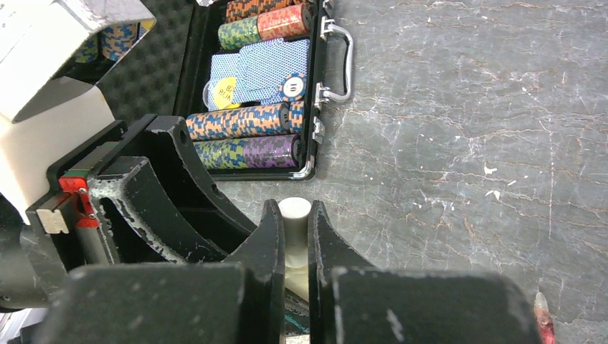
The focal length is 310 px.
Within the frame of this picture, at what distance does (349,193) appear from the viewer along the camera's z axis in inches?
14.24

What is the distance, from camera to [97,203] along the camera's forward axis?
0.093m

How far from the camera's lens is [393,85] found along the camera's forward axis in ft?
1.220

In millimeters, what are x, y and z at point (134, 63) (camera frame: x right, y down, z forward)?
(-239, -156, 438)

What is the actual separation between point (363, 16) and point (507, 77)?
19.6cm

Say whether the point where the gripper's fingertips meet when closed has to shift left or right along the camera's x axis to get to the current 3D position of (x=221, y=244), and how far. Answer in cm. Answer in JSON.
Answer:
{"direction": "left", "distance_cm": 4.0}

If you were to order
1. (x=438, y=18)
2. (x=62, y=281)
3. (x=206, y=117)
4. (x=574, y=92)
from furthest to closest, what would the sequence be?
(x=206, y=117)
(x=438, y=18)
(x=574, y=92)
(x=62, y=281)

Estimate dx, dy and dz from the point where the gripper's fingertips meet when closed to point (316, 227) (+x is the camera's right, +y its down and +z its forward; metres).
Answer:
(0.006, 0.002, -0.043)

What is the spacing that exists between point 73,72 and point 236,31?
37.2 centimetres

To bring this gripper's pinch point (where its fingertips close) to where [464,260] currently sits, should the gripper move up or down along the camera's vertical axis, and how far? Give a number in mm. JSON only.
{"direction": "down", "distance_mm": 68}

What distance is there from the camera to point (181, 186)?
143 mm

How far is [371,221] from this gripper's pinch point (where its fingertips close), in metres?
0.212

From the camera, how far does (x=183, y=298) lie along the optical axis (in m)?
0.032

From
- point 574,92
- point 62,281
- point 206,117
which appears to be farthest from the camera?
point 206,117

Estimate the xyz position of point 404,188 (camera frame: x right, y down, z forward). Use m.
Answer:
(0.111, 0.016, 0.338)

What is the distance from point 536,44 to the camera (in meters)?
0.319

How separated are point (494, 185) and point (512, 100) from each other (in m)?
0.091

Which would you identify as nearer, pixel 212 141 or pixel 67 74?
pixel 67 74

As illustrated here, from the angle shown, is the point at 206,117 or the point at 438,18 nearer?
the point at 438,18

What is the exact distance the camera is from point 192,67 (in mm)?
472

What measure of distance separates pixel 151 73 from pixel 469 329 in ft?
1.669

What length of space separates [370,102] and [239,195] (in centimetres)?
21.1

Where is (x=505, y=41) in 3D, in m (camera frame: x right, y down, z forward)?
(0.220, -0.143, 0.332)

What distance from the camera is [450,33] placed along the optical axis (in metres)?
0.359

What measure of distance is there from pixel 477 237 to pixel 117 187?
311 mm

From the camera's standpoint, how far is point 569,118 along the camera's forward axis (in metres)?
0.292

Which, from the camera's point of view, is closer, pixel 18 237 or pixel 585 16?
pixel 18 237
